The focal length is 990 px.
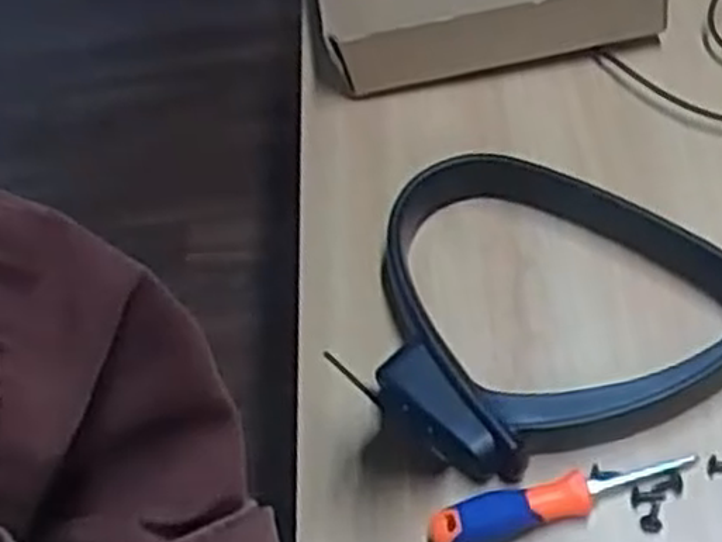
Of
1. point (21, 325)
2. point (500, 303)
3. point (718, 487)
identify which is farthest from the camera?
point (500, 303)

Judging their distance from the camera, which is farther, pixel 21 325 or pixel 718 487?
pixel 718 487

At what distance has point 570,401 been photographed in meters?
0.696

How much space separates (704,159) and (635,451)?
11.37 inches

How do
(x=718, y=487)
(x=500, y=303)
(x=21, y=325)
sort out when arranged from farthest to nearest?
1. (x=500, y=303)
2. (x=718, y=487)
3. (x=21, y=325)

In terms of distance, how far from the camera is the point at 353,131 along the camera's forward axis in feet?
3.094

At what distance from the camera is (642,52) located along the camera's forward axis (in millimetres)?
919

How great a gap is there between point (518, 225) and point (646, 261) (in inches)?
4.47

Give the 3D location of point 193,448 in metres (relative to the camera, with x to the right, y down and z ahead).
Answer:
(-0.064, 0.069, 0.404)

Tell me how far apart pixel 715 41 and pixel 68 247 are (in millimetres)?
723

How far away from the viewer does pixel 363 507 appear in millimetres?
702

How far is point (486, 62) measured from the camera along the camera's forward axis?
36.49 inches

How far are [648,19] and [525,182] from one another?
0.738 feet

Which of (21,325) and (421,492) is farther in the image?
(421,492)

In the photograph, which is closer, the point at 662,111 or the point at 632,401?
the point at 632,401

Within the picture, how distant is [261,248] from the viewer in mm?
1859

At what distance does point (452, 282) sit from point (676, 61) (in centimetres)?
32.0

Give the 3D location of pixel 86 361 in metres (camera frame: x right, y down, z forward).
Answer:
(-0.088, 0.029, 0.341)

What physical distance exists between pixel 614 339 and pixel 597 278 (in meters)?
0.069

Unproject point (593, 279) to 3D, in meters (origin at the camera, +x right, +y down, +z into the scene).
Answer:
(0.187, 0.007, 0.779)

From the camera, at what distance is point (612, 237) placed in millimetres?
783

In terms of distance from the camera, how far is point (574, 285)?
78.2cm

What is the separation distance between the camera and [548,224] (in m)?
0.811
